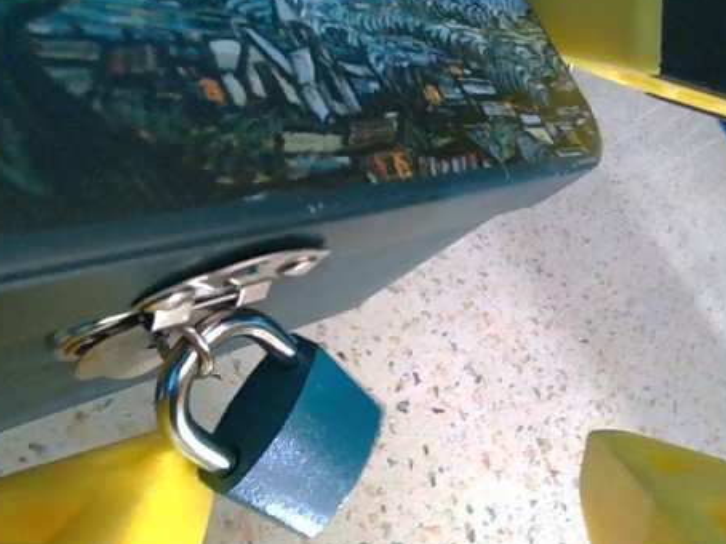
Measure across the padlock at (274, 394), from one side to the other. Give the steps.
Actual size ≈ 2.2 cm
Edges: (219, 492), (305, 339)
Size in the image = √((305 - 219)² + (492 - 339)²) = 176 px
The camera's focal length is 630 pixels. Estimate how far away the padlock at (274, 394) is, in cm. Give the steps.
Depth = focal length × actual size / size in the image = 630 × 2.2 / 176 = 7.9 cm
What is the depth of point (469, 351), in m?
0.182
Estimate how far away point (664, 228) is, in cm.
33.1
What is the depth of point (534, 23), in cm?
12.0
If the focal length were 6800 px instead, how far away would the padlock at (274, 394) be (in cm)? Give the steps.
Depth = focal length × actual size / size in the image = 6800 × 2.2 / 176 = 85.0 cm
